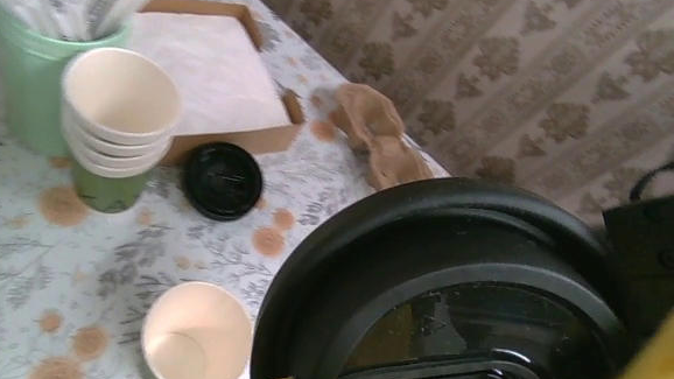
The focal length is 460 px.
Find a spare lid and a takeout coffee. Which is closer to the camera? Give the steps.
Spare lid: pixel (222, 180), depth ≈ 52.7 cm
Takeout coffee: pixel (429, 255), depth ≈ 8.3 cm
Compare the depths: 8.3 < 52.7
Answer: takeout coffee
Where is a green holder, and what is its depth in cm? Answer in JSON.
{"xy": [30, 75], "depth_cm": 37.6}
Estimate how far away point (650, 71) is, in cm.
58.8
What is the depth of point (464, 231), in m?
0.088
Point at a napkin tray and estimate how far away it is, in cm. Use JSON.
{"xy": [213, 63], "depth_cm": 57.3}
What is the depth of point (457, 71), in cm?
71.6
